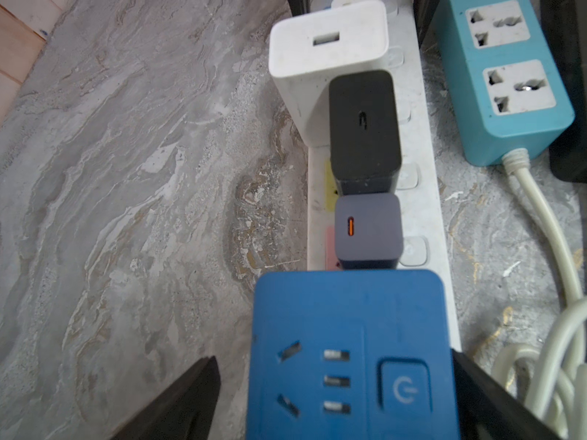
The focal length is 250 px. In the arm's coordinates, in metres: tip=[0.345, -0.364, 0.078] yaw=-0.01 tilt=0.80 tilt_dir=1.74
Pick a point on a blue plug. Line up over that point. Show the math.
Blue plug: at (351, 354)
Where the gripper would land: (331, 364)
Offset right in the image ≈ 0.010 m
Offset up in the image ≈ 0.007 m
Image right, in the arm's axes = (cos(yaw), sin(yaw)) = (cos(-0.01), sin(-0.01)) = (1.000, -0.010)
Image up, in the arm's axes = (-sin(yaw), cos(yaw)) = (0.010, 1.000)
Move = offset right · image right + offset up · image up = 0.010 · (1.000, -0.010) + 0.007 · (0.010, 1.000) = (0.010, 0.007) m
Goal = tip + move = (0.345, -0.364) + (0.010, 0.007) = (0.355, -0.357) m
Length of the move = √(0.010² + 0.007²) = 0.012 m
Lined up already (within 0.02 m)? 0.012 < 0.02, so yes
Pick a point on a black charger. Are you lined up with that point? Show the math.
Black charger: at (362, 125)
Where the gripper would land: (331, 364)
Offset right in the image ≈ 0.016 m
Offset up in the image ≈ 0.088 m
Image right, in the arm's axes = (cos(yaw), sin(yaw)) = (cos(-0.01), sin(-0.01)) = (1.000, -0.010)
Image up, in the arm's axes = (-sin(yaw), cos(yaw)) = (0.010, 1.000)
Move = offset right · image right + offset up · image up = 0.016 · (1.000, -0.010) + 0.088 · (0.010, 1.000) = (0.017, 0.088) m
Goal = tip + move = (0.345, -0.364) + (0.017, 0.088) = (0.362, -0.276) m
Length of the move = √(0.017² + 0.088²) = 0.090 m
Lined up (within 0.02 m)? 0.090 ≥ 0.02, so no
